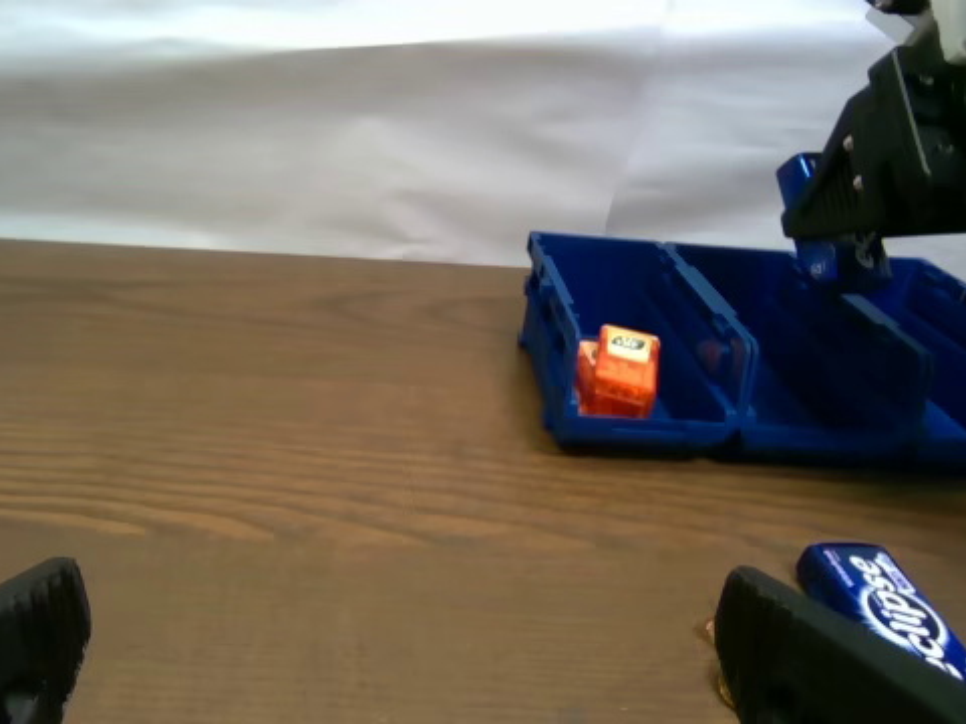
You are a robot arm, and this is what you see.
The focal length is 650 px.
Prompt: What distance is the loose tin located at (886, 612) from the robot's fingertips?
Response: The separation between the fingertips and the loose tin located at (886, 612) measures 0.286 m.

